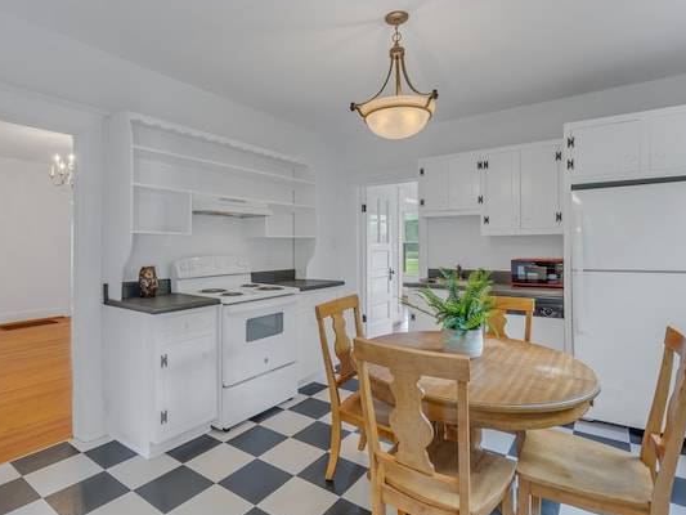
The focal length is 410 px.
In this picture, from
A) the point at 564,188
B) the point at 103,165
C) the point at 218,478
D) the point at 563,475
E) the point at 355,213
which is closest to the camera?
the point at 563,475

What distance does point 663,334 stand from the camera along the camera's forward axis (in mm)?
2752

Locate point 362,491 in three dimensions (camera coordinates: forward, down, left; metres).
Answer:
(2.09, 1.21, -0.09)

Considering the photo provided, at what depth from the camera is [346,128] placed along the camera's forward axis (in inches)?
173

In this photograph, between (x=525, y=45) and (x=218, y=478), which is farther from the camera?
(x=525, y=45)

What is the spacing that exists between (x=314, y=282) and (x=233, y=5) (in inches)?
94.5

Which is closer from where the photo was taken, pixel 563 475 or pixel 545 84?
pixel 563 475

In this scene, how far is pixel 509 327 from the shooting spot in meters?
3.36

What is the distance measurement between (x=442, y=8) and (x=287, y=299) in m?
2.19

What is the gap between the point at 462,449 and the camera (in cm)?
127

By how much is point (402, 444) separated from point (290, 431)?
61.1 inches

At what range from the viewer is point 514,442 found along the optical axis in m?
2.69

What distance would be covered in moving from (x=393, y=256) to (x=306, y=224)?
6.04 ft

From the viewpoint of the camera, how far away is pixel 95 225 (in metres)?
2.54

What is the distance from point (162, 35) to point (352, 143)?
266cm

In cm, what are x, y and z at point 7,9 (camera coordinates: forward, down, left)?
(209, -134, 181)

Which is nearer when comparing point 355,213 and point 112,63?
point 112,63

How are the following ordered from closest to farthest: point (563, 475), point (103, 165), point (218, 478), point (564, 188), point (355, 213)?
point (563, 475), point (218, 478), point (103, 165), point (564, 188), point (355, 213)

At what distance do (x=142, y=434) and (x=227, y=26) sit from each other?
2492mm

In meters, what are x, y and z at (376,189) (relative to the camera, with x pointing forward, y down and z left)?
(5.12, -0.84, -0.40)

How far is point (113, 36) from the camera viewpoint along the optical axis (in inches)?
94.3

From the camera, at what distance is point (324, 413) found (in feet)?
10.0

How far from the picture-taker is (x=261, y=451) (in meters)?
2.48
